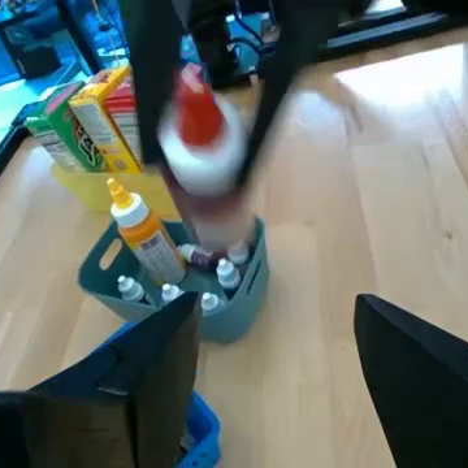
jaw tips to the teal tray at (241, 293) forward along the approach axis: 18.3cm
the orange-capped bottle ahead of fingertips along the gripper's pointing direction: 23.0cm
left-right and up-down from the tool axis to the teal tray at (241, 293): 0.8cm to the left, then 8.9cm down
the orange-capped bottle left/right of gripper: left
